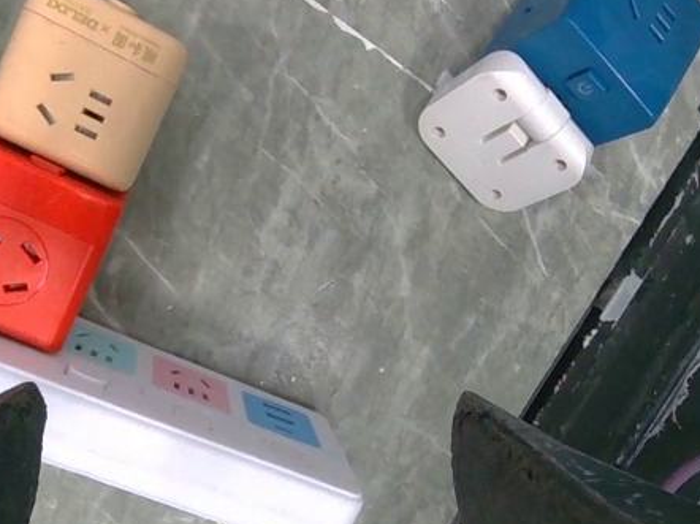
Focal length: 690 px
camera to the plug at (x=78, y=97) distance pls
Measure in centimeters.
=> ~23.4 cm
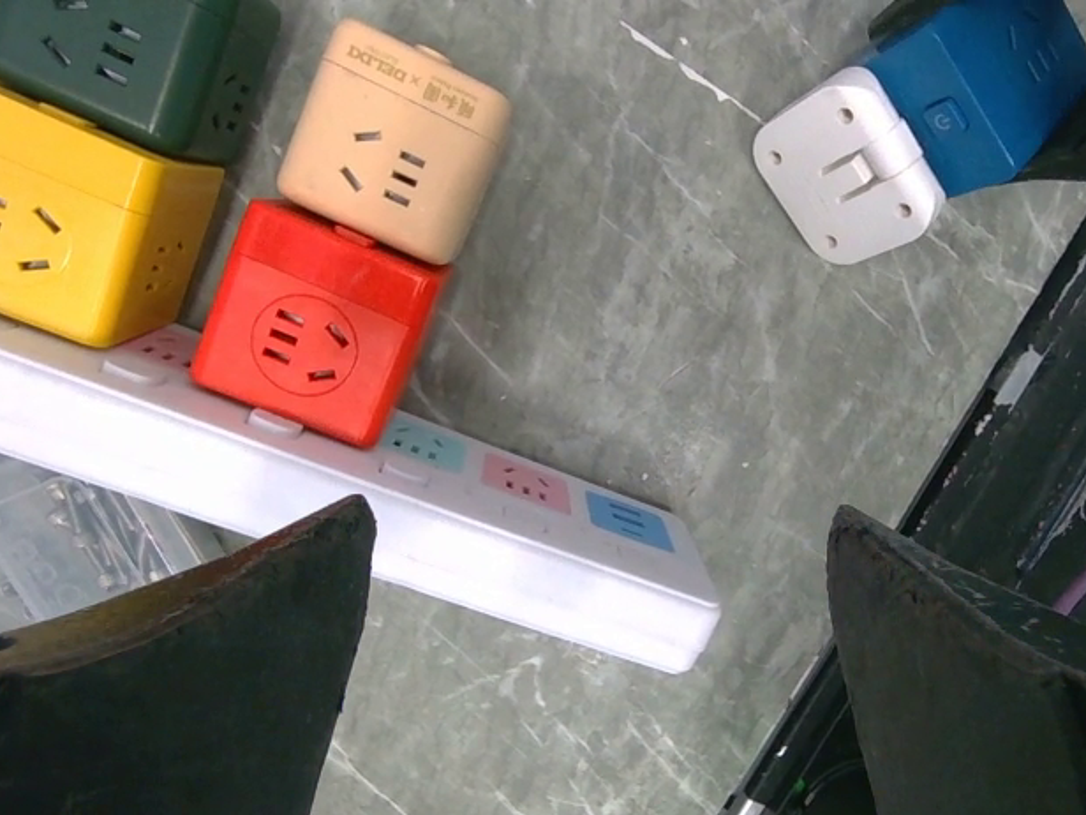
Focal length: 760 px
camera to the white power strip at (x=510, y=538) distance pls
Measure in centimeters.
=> ~23.8 cm
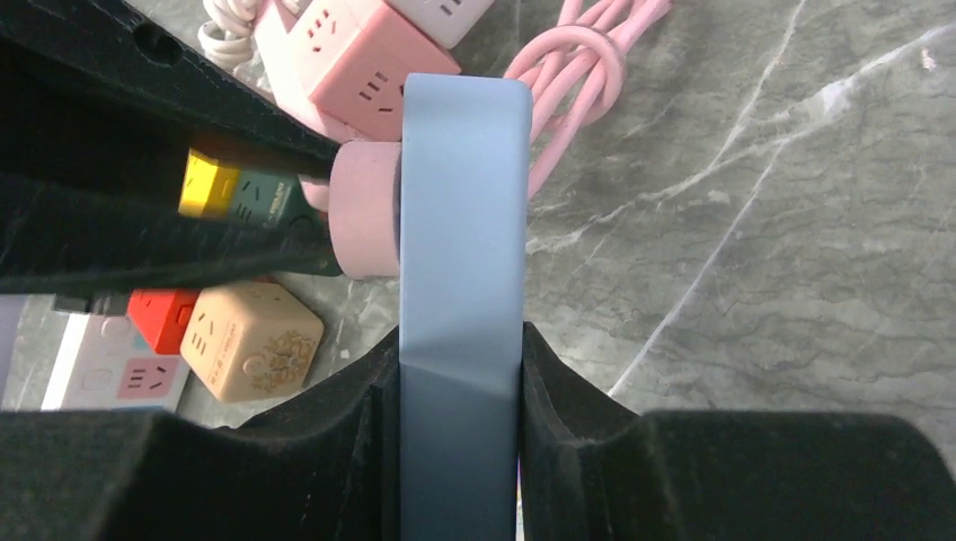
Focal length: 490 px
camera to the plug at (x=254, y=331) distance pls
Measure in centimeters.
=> ~27.9 cm
